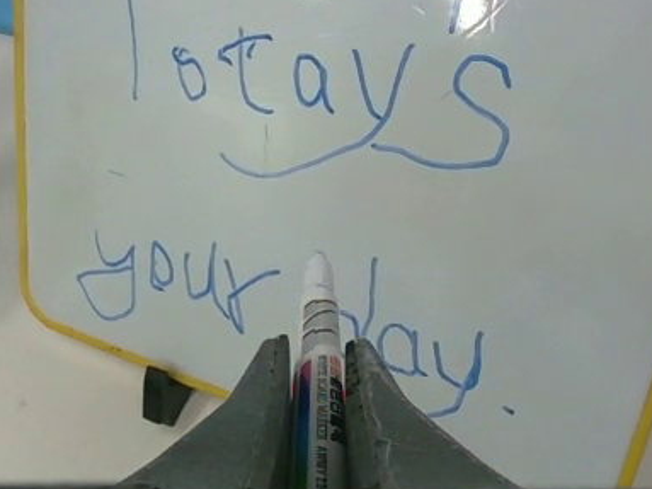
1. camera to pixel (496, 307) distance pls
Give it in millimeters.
Approx. 311 millimeters.
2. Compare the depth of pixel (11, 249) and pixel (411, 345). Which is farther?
Pixel (11, 249).
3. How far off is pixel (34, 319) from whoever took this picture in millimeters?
Approx. 465 millimeters.
